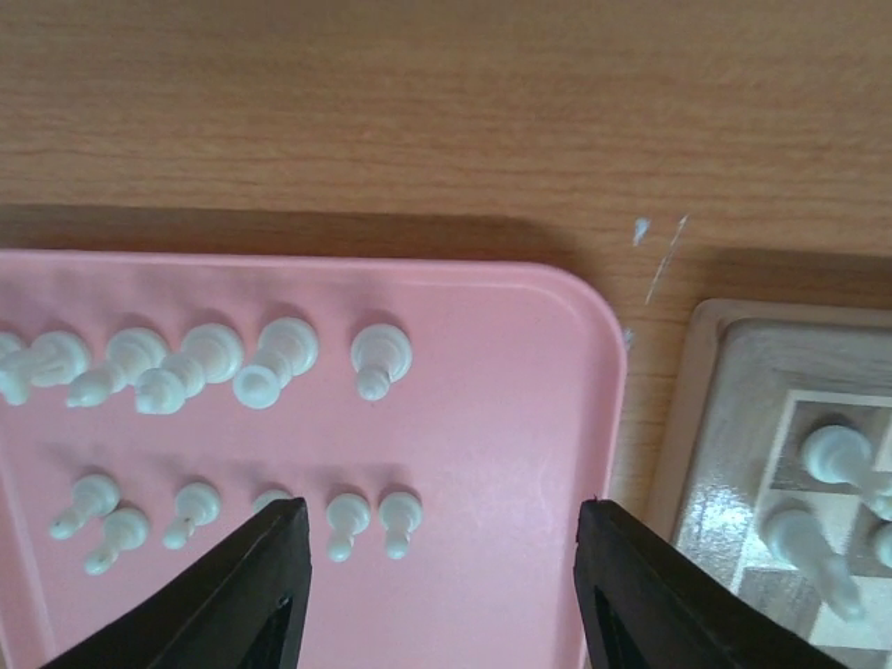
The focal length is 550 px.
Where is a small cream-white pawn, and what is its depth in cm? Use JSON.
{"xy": [137, 349], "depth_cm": 17.1}
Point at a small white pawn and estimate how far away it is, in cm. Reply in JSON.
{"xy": [126, 528], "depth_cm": 19.4}
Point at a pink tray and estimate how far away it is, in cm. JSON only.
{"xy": [496, 428], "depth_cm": 18.9}
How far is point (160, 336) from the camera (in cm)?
17.8
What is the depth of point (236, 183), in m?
0.166
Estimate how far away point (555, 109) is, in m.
0.159
